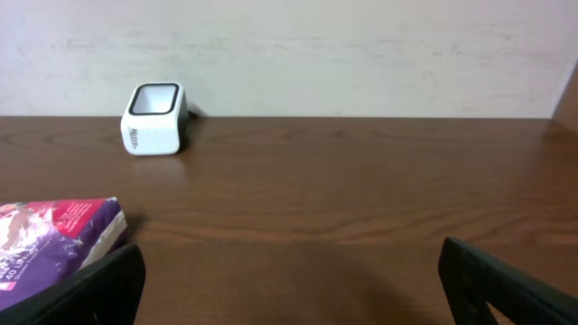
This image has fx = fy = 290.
Operator: On which side, left or right, of the fingers is the purple packet?
a) right b) left
Robot: b)
Operator: Estimate how much forward motion is left before the fingertips draw even with the purple packet.
a) 0.127 m b) 0.062 m
Robot: a)
